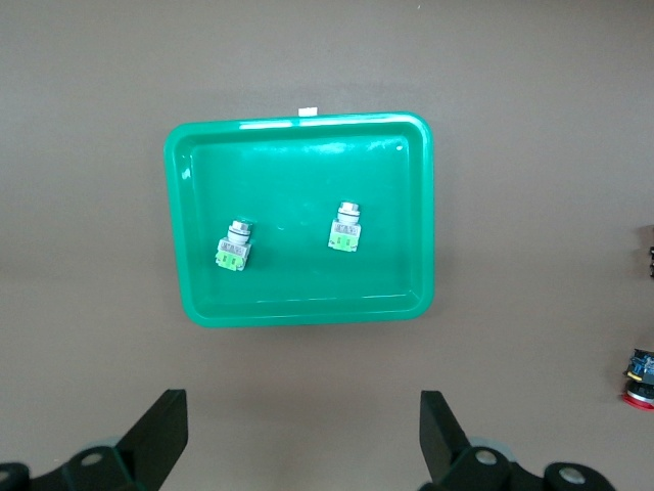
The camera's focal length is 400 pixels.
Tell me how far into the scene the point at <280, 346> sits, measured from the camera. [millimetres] 566 millimetres
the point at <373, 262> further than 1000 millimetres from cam No
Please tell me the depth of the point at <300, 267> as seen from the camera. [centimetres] 54.3 centimetres
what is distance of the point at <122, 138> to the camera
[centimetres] 51.3 centimetres
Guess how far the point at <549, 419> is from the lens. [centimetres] 58.4 centimetres
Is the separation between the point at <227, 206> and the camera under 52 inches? Yes
